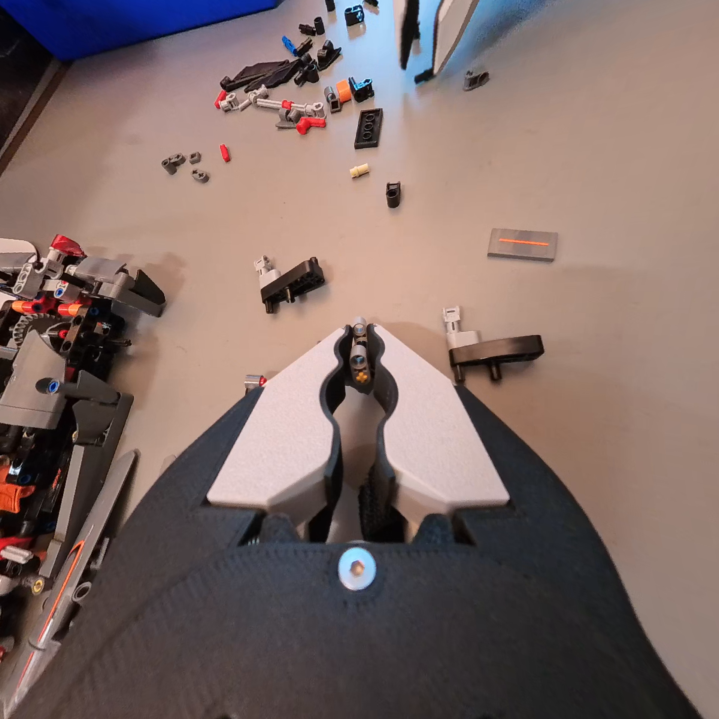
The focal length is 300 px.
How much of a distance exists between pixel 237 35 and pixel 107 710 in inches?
16.85

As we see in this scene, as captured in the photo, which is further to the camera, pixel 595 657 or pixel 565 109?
pixel 565 109

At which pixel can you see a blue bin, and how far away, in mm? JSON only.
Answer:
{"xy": [136, 19], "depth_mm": 294}

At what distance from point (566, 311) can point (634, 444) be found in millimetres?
64

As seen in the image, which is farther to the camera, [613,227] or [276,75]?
[276,75]

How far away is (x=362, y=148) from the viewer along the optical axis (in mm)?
207

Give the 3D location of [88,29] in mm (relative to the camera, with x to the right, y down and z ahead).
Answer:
(-273, -332, 304)

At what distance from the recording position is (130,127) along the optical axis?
273mm

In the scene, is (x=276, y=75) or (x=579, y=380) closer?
(x=579, y=380)

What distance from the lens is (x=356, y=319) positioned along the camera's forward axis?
0.504 ft

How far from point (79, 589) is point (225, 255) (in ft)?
0.638

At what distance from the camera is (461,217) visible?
6.90 inches

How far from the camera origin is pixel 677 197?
15.2 centimetres

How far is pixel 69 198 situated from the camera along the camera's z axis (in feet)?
0.857

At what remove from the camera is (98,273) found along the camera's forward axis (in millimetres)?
180

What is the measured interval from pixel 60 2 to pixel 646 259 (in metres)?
0.527

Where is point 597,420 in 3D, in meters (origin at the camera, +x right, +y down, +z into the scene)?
(0.104, 0.027, 0.132)

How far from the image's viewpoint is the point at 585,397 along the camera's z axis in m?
0.135
